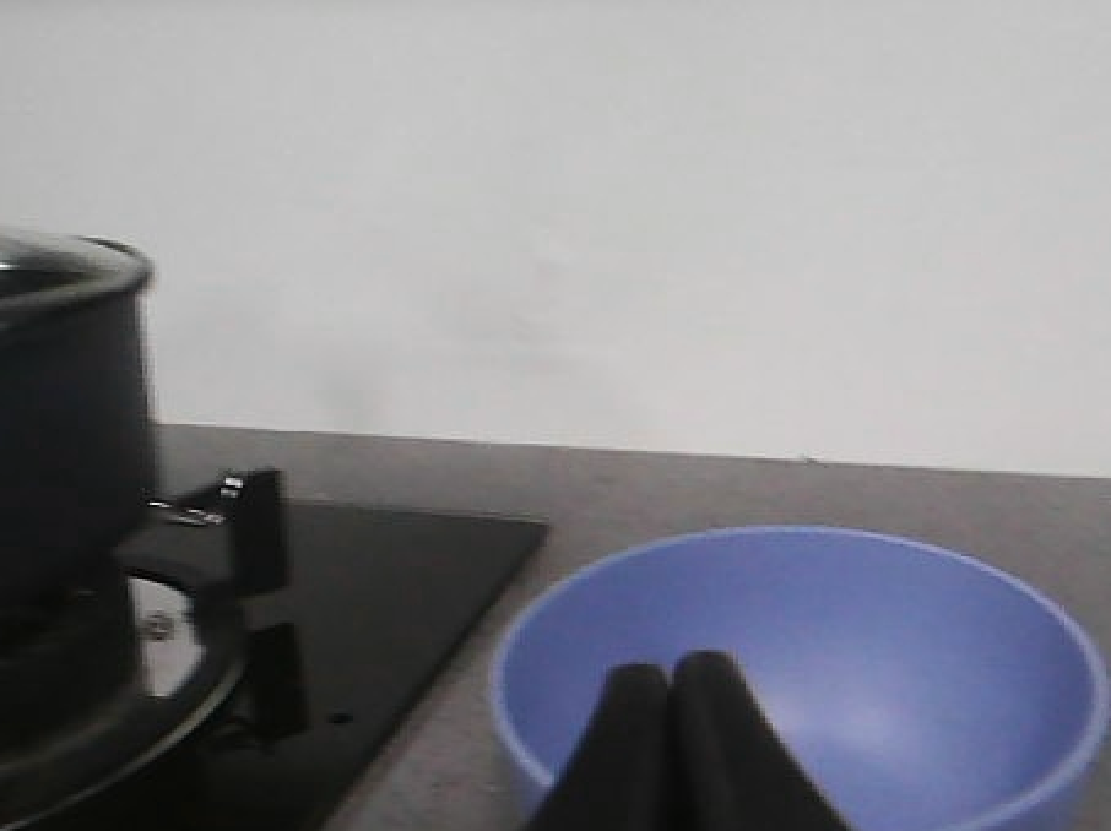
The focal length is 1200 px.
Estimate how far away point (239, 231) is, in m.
0.63
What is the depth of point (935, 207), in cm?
57.3
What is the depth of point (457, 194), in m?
0.60
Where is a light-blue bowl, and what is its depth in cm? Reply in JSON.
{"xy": [925, 682], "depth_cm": 36.6}
